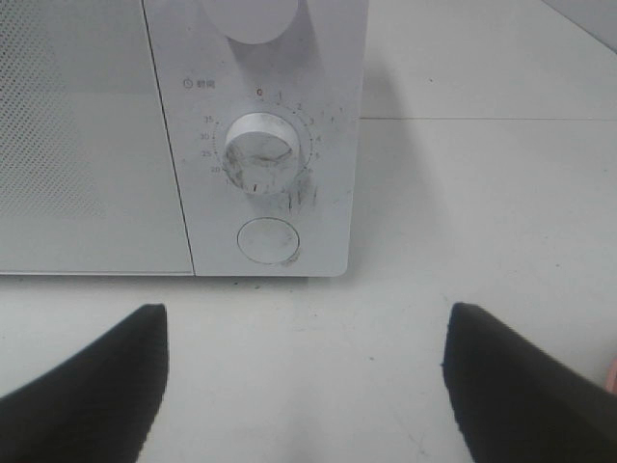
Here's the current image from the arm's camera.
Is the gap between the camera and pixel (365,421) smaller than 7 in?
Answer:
no
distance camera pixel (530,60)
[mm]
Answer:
649 mm or so.
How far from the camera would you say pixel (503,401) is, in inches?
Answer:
Estimated at 3.6 in.
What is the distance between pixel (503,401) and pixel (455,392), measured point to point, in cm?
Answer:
I'd say 2.3 cm.
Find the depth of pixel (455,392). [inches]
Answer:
Approximately 4.5 in.
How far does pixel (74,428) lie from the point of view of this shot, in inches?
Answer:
Estimated at 2.9 in.
